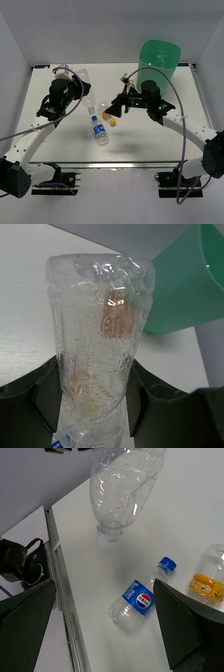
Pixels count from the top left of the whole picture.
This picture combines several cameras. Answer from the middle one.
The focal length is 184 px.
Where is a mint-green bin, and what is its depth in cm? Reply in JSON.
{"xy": [198, 284], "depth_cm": 37.3}
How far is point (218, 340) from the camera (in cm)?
74.2
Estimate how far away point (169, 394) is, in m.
0.071
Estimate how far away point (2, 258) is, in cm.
39.7
